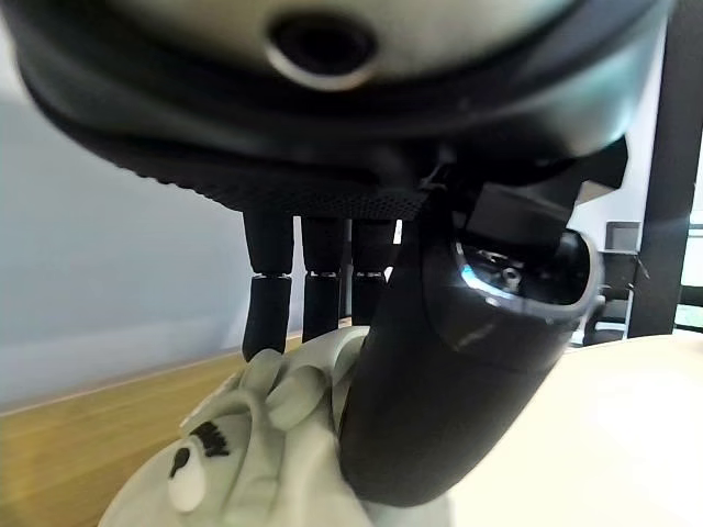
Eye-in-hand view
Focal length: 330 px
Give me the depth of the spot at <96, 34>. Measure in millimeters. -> ~37 millimeters.
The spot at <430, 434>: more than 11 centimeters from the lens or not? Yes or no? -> No.
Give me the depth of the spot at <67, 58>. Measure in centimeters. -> ~3.8 centimeters.
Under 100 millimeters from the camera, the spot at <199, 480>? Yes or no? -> Yes.
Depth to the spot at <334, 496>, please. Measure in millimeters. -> ~78 millimeters.
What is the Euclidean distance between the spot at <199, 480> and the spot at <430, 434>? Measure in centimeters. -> ~5.6 centimeters.
